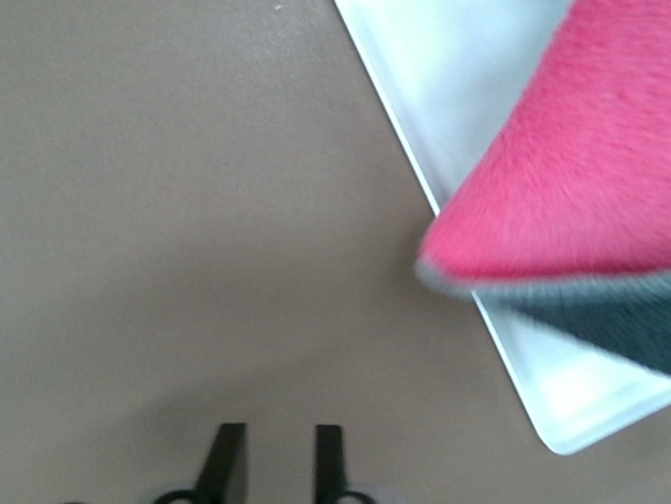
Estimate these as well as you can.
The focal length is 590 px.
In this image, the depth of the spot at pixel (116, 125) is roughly twenty-two centimetres.
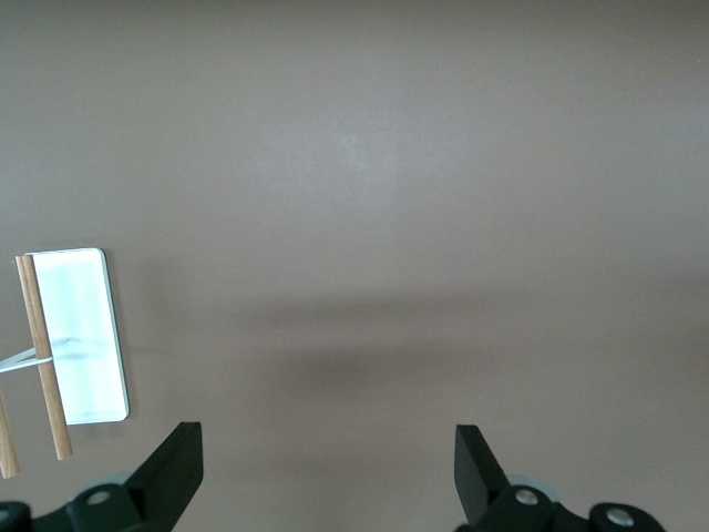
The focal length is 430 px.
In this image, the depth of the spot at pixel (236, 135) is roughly fifty-four centimetres.
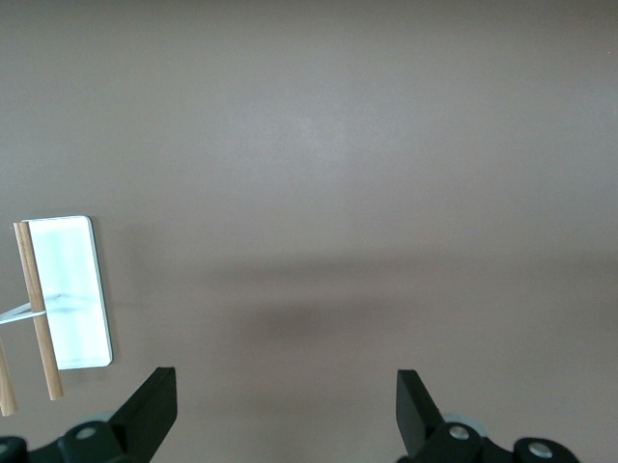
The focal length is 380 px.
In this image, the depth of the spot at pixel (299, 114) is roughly fifty-three centimetres.
